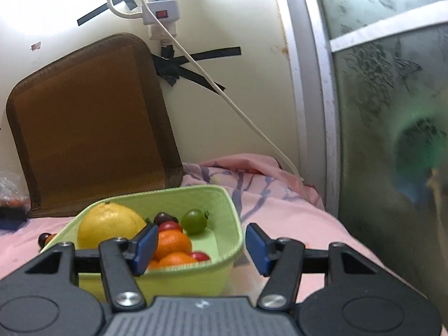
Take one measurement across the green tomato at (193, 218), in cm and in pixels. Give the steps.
Actual span ≈ 3.2 cm
Opposite edges: (193, 209), (194, 235)
Apparent span = √((194 − 193)² + (235 − 209)²) = 26 px
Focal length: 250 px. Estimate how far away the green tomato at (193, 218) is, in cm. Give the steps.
Distance = focal length × actual span ÷ apparent span = 250 × 3.2 ÷ 26 = 30.8 cm
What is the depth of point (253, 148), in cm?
50.8
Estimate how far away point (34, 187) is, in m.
0.510
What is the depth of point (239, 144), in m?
0.506
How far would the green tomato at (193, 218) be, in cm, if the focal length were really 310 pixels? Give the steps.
Distance = focal length × actual span ÷ apparent span = 310 × 3.2 ÷ 26 = 38.2 cm
